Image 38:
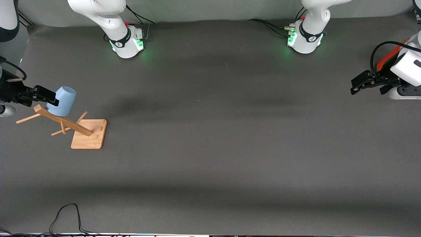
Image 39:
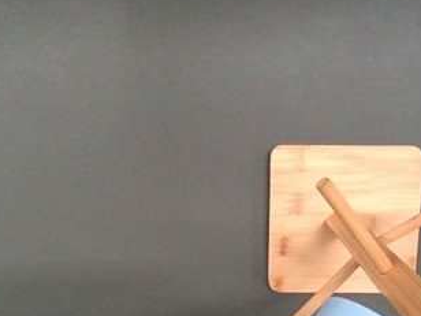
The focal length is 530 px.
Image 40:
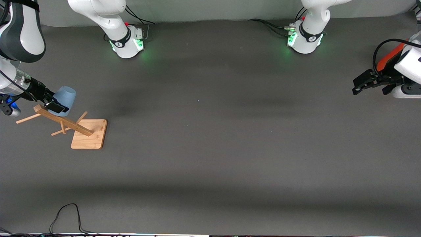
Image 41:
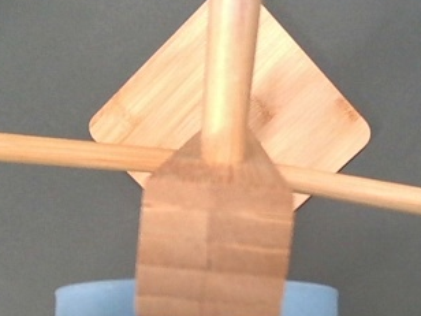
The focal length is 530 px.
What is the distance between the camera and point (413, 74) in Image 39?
About 0.552 metres.

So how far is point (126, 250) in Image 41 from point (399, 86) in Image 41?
~0.254 metres

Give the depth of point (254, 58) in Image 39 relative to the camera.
Point (254, 58) in Image 39 sits about 0.559 metres away.

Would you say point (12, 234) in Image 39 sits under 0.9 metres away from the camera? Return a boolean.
true

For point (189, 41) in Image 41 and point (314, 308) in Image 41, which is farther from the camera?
Point (189, 41) in Image 41 is the farther one.

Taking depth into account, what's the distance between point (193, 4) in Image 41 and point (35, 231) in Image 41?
It comes to 0.219 metres.

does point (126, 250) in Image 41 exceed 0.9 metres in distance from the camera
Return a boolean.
false

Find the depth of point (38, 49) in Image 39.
Its depth is about 0.570 metres.

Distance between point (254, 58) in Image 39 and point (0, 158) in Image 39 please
That's roughly 0.291 metres.

